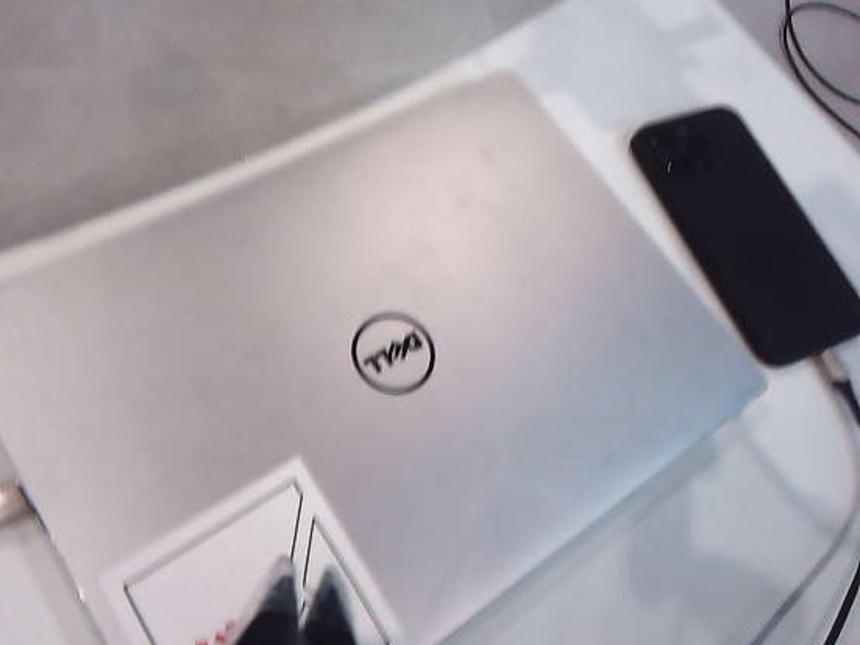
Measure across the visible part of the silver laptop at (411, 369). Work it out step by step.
Actual span ≈ 32.2 cm
Edges: (58, 551), (654, 246)
Span in the image = √((654 − 58)² + (551 − 246)²) = 670 px
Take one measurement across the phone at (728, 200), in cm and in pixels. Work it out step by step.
Actual span ≈ 16.0 cm
Edges: (676, 117), (822, 350)
Span in the image = √((822 − 676)² + (350 − 117)²) = 275 px
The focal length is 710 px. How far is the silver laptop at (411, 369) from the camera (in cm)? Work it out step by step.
Depth = focal length × actual span / span in the image = 710 × 32.2 / 670 = 34.1 cm
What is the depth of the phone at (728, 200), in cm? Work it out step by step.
Depth = focal length × actual span / span in the image = 710 × 16.0 / 275 = 41.3 cm
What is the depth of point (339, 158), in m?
0.370
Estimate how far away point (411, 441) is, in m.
0.319
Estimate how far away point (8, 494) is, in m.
0.288
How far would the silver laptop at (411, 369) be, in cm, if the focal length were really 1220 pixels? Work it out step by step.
Depth = focal length × actual span / span in the image = 1220 × 32.2 / 670 = 58.6 cm
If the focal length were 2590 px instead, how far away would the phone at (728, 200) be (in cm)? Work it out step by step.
Depth = focal length × actual span / span in the image = 2590 × 16.0 / 275 = 150.7 cm
